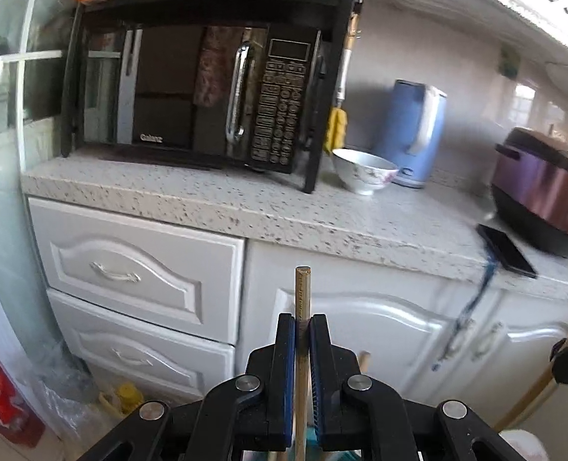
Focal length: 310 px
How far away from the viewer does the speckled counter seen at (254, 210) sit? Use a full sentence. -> The camera sees the speckled counter seen at (254, 210) at a depth of 414 mm.
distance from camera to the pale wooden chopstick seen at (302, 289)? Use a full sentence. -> The estimated depth of the pale wooden chopstick seen at (302, 289) from the camera is 132 mm.
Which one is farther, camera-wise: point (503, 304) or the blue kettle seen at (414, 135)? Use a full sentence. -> Between the blue kettle seen at (414, 135) and point (503, 304), the one that lies farther from the camera is the blue kettle seen at (414, 135).
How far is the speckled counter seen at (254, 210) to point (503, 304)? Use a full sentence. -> Going straight from the speckled counter seen at (254, 210) to point (503, 304) covers 467 mm.
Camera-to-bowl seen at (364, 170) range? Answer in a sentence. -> The distance from the camera to the bowl seen at (364, 170) comes out to 501 mm.
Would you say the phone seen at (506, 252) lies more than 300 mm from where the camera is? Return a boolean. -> True
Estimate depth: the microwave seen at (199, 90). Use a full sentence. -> From where the picture was taken, the microwave seen at (199, 90) is about 448 mm away.
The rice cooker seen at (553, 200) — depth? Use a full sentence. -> The camera sees the rice cooker seen at (553, 200) at a depth of 450 mm.
